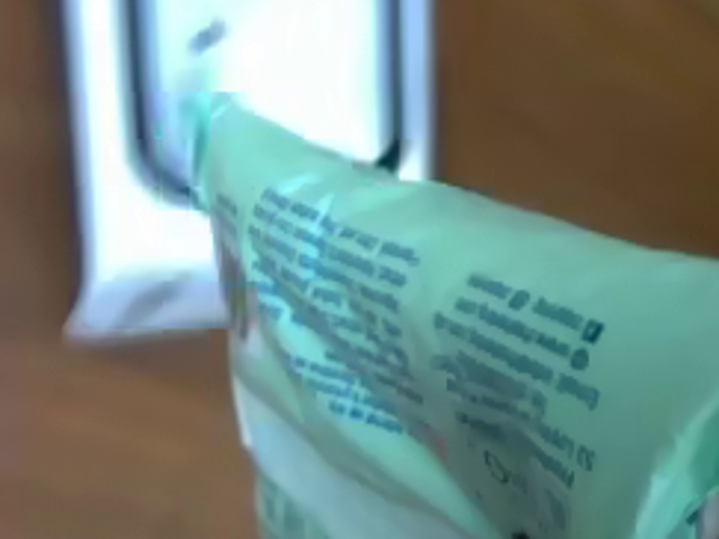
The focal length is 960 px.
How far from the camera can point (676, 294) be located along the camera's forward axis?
8.7cm

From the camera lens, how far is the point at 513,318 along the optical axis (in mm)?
94

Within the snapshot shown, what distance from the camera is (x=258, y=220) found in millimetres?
140

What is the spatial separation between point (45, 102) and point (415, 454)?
0.218 m

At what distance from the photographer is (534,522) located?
90 mm

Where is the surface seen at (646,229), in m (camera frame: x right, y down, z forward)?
(0.120, -0.017, 0.389)

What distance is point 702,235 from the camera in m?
0.402

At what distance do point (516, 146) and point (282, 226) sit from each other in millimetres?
247

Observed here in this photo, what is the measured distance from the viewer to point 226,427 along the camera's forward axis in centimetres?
30.3

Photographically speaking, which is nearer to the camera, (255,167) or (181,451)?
(255,167)

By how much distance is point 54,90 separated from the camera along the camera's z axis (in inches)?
11.81

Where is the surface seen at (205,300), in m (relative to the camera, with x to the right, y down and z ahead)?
(-0.039, 0.008, 0.272)

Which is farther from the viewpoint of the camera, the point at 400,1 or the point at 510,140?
the point at 510,140

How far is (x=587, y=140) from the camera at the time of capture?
0.383 m

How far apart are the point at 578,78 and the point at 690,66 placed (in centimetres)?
7.0

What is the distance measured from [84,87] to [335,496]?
135 millimetres

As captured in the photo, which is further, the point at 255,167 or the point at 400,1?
the point at 400,1
